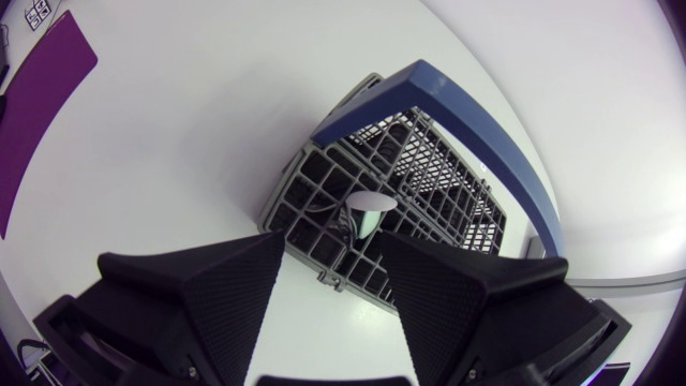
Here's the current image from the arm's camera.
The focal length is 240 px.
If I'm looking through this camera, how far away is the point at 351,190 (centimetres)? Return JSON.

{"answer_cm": 15.6}

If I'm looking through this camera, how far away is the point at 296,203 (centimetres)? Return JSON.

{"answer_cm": 14.5}

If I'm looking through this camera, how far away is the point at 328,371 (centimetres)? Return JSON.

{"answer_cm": 23.6}

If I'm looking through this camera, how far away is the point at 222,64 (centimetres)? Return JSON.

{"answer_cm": 25.6}

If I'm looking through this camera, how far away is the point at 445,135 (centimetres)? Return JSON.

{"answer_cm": 36.9}

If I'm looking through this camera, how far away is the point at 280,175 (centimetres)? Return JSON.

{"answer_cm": 26.2}

